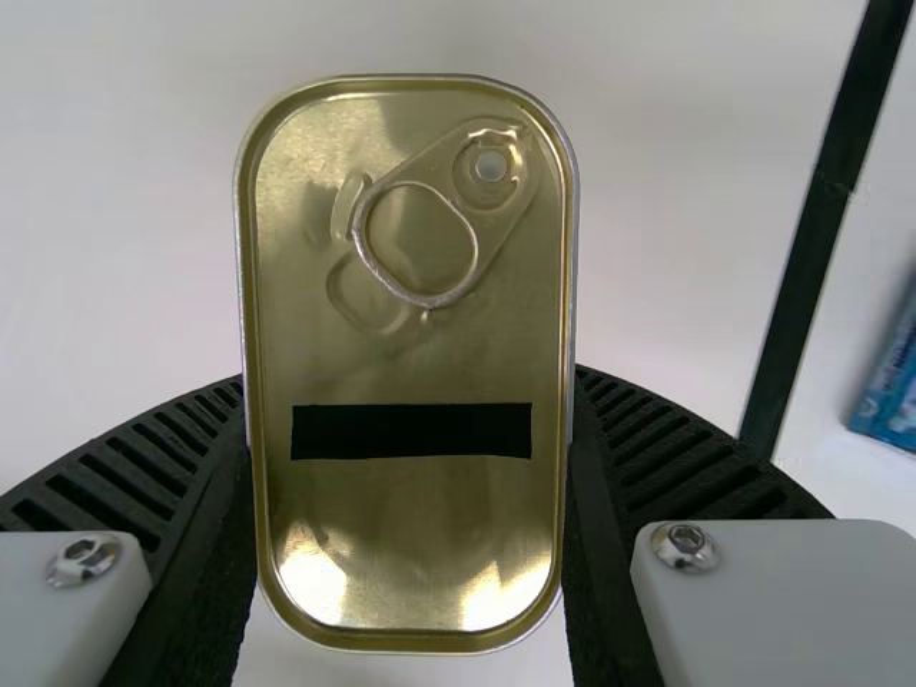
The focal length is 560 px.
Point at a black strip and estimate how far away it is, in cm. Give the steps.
Position in the image: (869, 67)
Edge pixels: (801, 218), (839, 230)
Apparent size = sqrt((839 - 801)**2 + (230 - 218)**2) = 40 px
True size ~ 1.8 cm
Distance from the camera = focal length * true size / apparent size = 560 * 1.8 / 40 = 25.2 cm
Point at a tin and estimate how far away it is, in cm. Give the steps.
Position in the image: (408, 203)
Edge pixels: (406, 76), (406, 651)
Apparent size = 651 - 76 = 575 px
True size ~ 9.5 cm
Distance from the camera = focal length * true size / apparent size = 560 * 9.5 / 575 = 9.3 cm
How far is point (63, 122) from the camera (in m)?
0.246
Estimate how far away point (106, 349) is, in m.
0.252
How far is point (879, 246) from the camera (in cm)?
24.5
